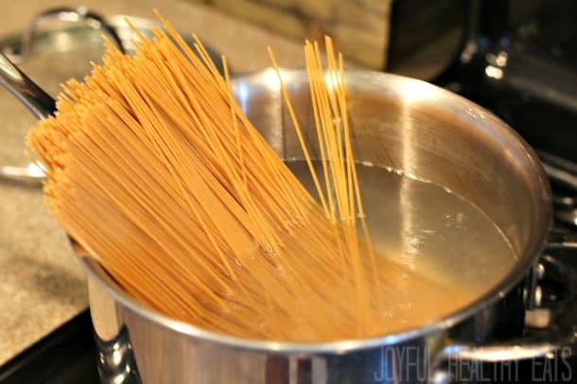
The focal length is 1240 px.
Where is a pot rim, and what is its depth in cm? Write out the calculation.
Location: (372, 340)
Endpoints: (137, 314), (550, 204)
Span in pixels = sqrt((550 - 137)**2 + (314 - 204)**2) = 427 px
Physical span ~ 22.5 cm
Distance = focal length * physical span / span in pixels = 1240 * 22.5 / 427 = 65.3 cm
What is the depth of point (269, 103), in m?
0.87
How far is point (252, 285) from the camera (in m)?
0.76
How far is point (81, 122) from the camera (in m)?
0.72
